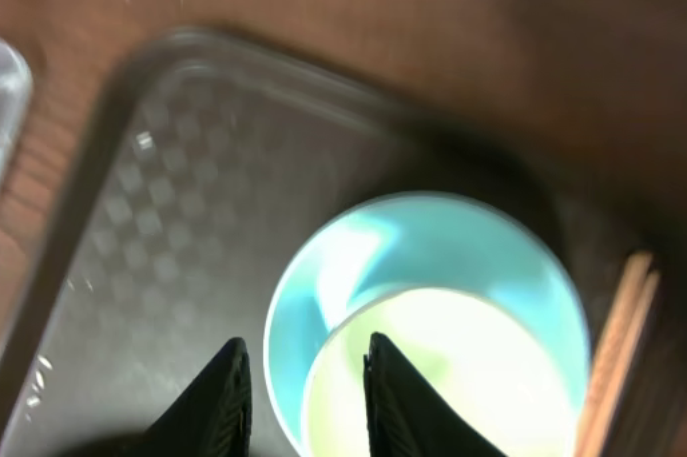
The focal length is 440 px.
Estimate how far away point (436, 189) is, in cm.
21.3
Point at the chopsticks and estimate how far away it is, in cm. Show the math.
Position in the image: (624, 309)
Edges: (596, 349), (633, 361)
Size in pixels = √((633 − 596)² + (361 − 349)²) = 39 px
True size ≈ 1.7 cm
Depth = focal length × true size / size in pixels = 440 × 1.7 / 39 = 19.2 cm
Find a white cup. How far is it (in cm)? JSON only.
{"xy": [463, 376], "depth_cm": 12.4}
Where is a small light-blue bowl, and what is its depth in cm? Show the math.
Position in the image: (412, 243)
Edges: (266, 324), (584, 324)
Size in pixels = 584 − 266 = 318 px
True size ≈ 11.8 cm
Depth = focal length × true size / size in pixels = 440 × 11.8 / 318 = 16.3 cm
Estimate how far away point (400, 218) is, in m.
0.17
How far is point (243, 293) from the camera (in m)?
0.22
